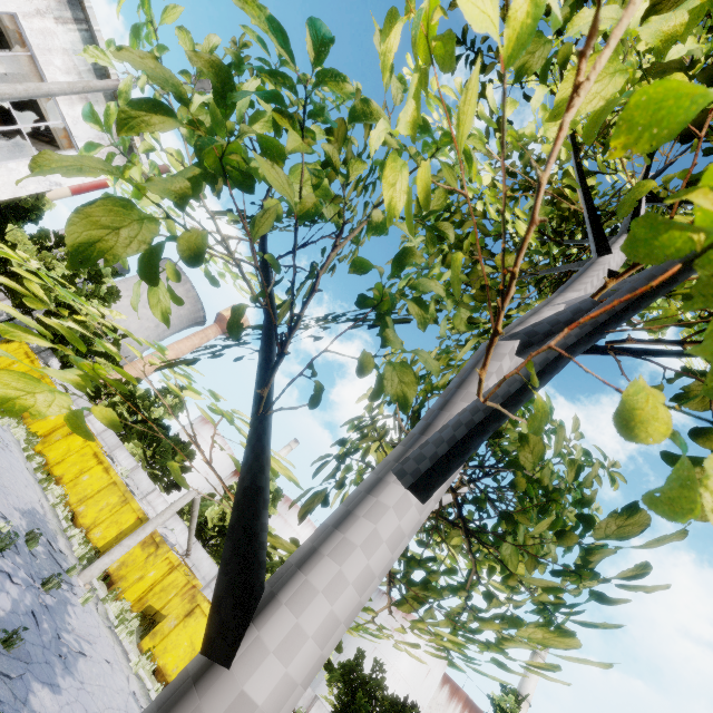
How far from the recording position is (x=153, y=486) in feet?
88.8

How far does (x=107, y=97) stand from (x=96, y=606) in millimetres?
18616

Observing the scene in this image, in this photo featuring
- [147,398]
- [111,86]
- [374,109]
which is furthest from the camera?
[147,398]

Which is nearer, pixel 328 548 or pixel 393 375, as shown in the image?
pixel 328 548

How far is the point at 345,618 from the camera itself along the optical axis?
1056 millimetres

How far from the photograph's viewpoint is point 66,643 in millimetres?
9195

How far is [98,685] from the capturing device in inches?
368

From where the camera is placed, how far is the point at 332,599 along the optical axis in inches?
40.1

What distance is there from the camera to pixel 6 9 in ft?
34.8

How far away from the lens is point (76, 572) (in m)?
12.5

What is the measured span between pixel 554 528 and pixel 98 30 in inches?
722

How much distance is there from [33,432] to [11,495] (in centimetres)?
1272

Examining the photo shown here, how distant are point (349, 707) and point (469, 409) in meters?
30.6

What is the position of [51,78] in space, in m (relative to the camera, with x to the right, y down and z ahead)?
(-10.17, -9.28, 11.90)

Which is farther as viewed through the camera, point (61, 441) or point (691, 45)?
point (61, 441)

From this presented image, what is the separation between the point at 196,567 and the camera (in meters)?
22.7

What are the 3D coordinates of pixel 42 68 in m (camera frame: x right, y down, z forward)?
(-10.25, -9.42, 11.66)

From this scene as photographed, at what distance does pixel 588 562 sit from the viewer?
6.03 ft

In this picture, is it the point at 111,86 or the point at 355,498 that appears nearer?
the point at 355,498

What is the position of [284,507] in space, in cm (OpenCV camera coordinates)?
(-1130, 2374, 5606)

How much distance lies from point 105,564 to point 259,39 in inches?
697

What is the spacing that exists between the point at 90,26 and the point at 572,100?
1802 centimetres

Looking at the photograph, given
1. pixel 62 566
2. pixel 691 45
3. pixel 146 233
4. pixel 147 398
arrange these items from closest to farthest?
pixel 146 233 → pixel 691 45 → pixel 62 566 → pixel 147 398
